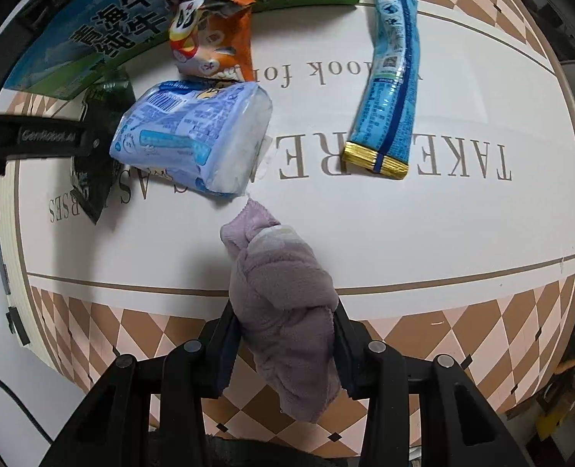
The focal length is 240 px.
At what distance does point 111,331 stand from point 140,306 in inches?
3.28

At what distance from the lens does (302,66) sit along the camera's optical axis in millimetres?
143

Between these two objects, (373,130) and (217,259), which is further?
(217,259)

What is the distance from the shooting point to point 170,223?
173 millimetres

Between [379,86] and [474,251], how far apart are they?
14.3cm

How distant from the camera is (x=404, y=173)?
142 mm

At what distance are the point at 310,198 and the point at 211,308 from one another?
0.12 m

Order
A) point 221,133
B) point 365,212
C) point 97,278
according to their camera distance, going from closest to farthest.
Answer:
point 221,133 < point 365,212 < point 97,278

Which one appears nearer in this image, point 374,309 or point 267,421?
point 374,309

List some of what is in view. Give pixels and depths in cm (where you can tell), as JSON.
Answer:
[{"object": "bunched lilac cloth", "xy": [282, 291], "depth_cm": 9.0}, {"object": "pale blue tissue pack", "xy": [193, 133], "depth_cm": 12.7}, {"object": "long blue packet", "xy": [391, 83], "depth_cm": 12.7}, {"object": "orange panda snack bag", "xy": [213, 45]}]

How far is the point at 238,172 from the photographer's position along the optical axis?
0.15 meters

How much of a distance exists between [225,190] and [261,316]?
88 millimetres

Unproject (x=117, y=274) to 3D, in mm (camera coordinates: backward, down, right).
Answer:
(-190, 40, -170)

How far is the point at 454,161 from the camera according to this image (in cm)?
13.8

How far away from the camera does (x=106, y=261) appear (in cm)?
19.0

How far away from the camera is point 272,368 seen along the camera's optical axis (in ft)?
0.31

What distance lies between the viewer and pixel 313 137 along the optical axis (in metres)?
0.15

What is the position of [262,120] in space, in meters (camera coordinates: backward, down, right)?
(-0.147, -0.076, -0.016)
